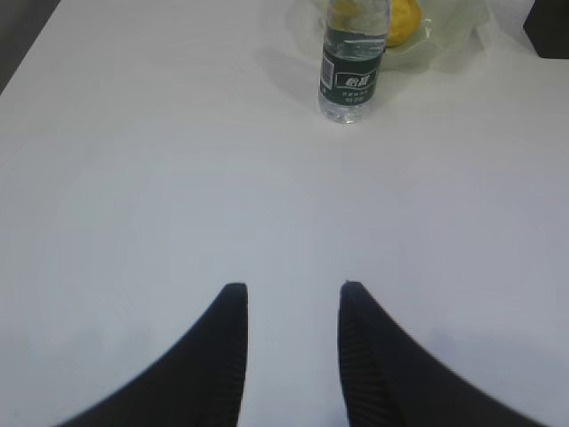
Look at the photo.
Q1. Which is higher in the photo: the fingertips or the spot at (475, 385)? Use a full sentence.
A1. The fingertips are higher in the photo.

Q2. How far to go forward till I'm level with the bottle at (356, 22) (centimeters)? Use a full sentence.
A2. Only counting the approach direction, the bottle at (356, 22) is forward of the fingertip plane by 31.7 centimeters.

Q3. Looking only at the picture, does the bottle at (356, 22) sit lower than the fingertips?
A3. No.

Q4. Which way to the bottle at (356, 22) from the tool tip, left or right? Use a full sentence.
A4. Relative to the gripper, the bottle at (356, 22) is on the right.

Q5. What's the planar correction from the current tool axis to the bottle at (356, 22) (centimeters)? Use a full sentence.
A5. It's 5.9 centimeters right and 7.8 centimeters up in the gripper's frame.

